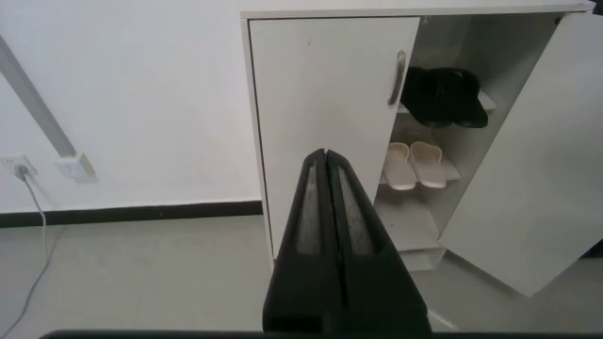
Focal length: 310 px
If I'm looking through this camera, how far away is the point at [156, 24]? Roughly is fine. 66 centimetres.
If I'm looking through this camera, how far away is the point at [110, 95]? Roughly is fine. 76 centimetres.
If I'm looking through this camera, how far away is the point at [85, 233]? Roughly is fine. 102 centimetres.
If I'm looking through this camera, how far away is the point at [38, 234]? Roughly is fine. 103 centimetres.
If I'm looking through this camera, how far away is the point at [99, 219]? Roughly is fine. 104 centimetres.
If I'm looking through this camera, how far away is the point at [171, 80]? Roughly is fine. 74 centimetres.
